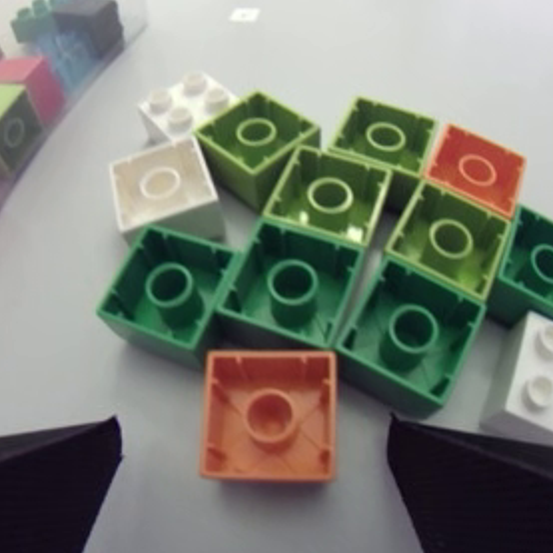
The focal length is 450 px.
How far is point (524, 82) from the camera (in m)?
0.179
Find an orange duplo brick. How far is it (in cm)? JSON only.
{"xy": [268, 388], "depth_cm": 11.3}
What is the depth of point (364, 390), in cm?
12.5
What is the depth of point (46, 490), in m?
0.070
